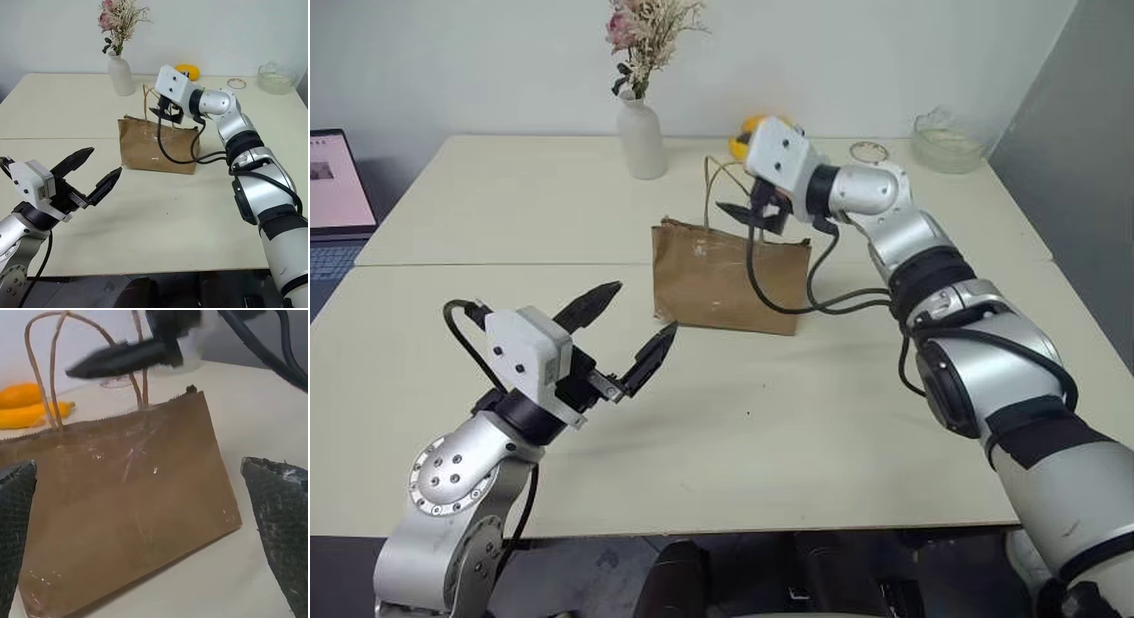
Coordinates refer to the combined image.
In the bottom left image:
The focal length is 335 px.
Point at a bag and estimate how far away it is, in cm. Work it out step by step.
Location: (122, 488)
Opposite edges: (88, 421), (136, 580)
Size in pixels = √((136 − 88)² + (580 − 421)²) = 166 px
Real size ≈ 12.8 cm
Distance = focal length × real size ÷ size in pixels = 335 × 12.8 ÷ 166 = 25.8 cm
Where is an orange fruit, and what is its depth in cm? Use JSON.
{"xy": [24, 403], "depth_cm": 67.9}
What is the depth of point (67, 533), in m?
0.237
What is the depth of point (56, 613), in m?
0.228
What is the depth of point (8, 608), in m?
0.077
